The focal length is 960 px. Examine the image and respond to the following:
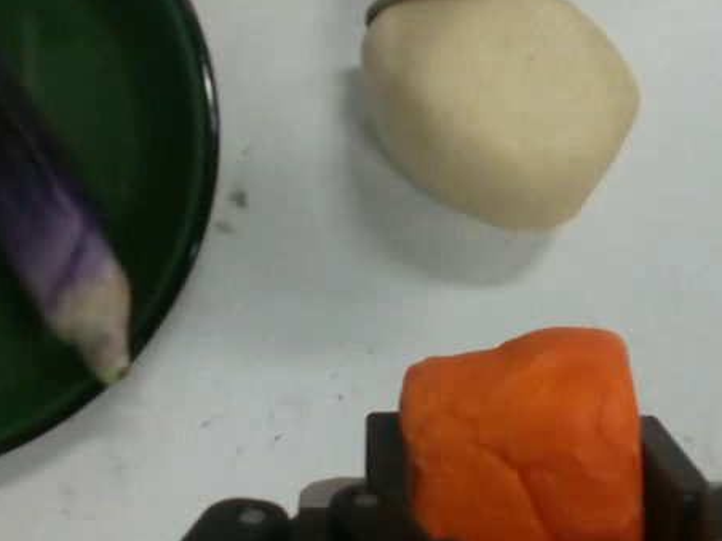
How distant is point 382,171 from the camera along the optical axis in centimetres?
34.3

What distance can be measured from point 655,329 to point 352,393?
108 mm

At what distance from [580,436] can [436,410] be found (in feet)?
0.077

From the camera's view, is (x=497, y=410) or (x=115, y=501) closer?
(x=497, y=410)

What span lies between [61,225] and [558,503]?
0.701 feet

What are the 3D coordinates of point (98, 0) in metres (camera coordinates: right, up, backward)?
(-0.093, 0.096, -0.346)

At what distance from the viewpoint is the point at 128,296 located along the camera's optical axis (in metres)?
0.315

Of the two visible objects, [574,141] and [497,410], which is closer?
[497,410]

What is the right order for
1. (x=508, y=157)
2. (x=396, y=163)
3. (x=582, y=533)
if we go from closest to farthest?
1. (x=582, y=533)
2. (x=508, y=157)
3. (x=396, y=163)

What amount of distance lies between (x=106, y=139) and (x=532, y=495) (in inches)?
9.54

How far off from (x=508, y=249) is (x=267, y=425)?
0.105 meters

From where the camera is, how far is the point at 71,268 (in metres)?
0.309

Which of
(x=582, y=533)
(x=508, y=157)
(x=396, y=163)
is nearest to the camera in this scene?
(x=582, y=533)

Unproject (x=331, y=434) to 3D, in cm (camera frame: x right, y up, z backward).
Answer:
(-1.0, -5.7, -33.5)

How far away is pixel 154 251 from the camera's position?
0.326 metres

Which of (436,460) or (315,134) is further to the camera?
(315,134)

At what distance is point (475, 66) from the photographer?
0.289 metres

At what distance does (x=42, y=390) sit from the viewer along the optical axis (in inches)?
13.00

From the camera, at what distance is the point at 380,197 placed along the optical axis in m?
0.342

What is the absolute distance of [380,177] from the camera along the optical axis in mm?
343

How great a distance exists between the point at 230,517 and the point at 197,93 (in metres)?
0.221

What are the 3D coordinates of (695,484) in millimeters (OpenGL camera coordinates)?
(50, -32, -146)

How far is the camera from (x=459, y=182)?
0.980 feet
